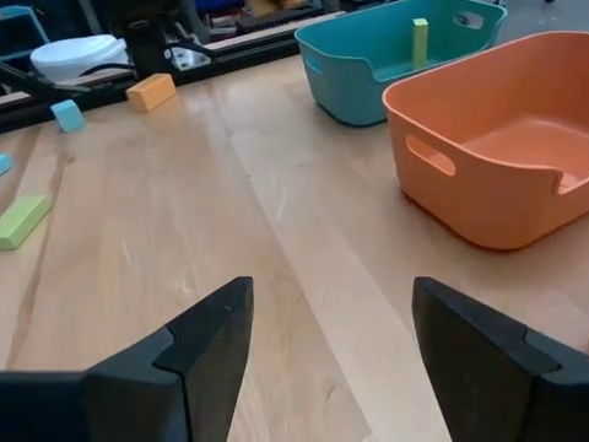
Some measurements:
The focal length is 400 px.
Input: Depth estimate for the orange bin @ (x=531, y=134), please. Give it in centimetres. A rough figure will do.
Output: 36
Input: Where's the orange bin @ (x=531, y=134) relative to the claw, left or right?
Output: right
